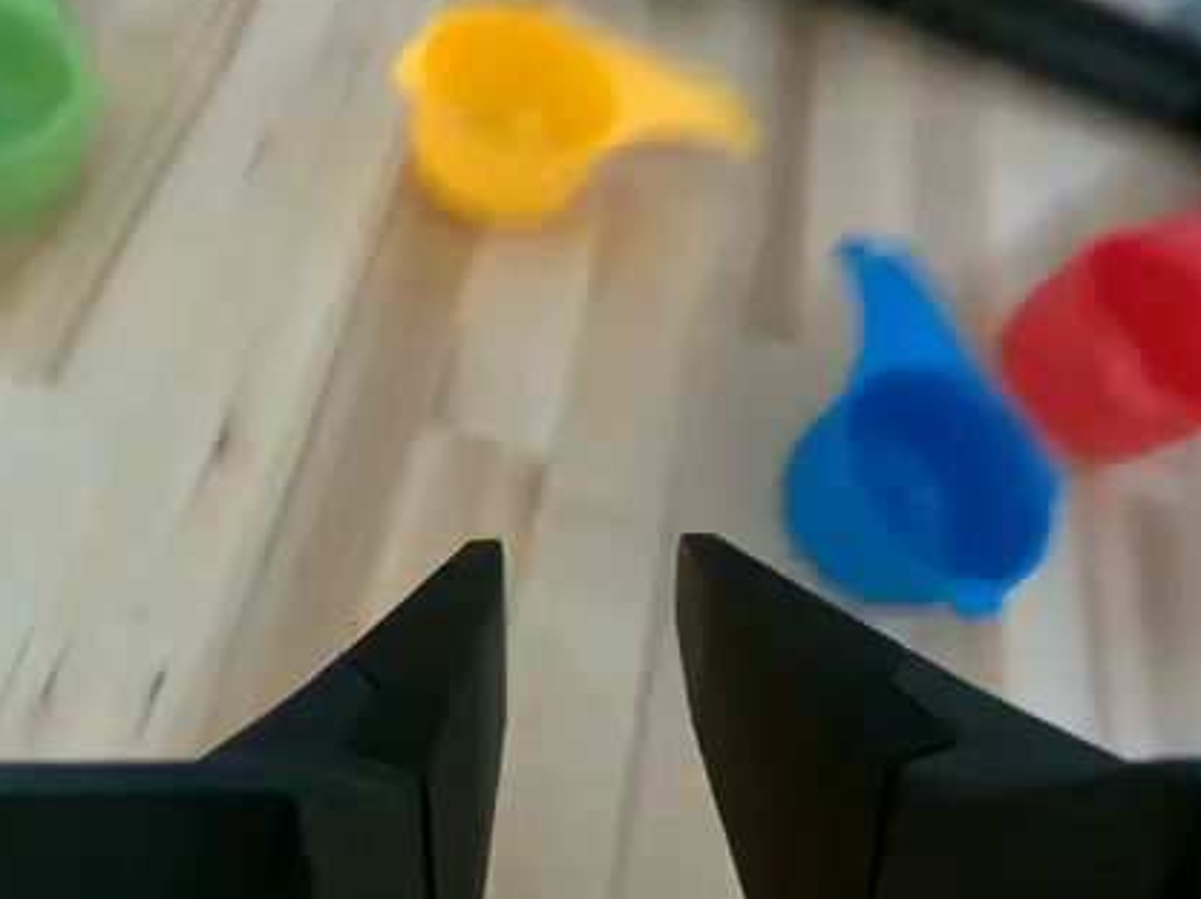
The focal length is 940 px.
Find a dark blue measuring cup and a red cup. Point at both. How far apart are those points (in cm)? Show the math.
Dark blue measuring cup: pixel (920, 479), depth: about 33.5 cm
Red cup: pixel (1101, 387), depth: about 34.4 cm
Offset across the image: about 8.0 cm
Depth offset = 34.4 - 33.5 = 0.9 cm
Distance = sqrt(offset across the image^2 + depth offset^2) = sqrt(8.0^2 + 0.9^2) = 8.1 cm
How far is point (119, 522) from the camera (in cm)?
27.1
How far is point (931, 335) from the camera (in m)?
0.322
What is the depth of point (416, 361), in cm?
32.0
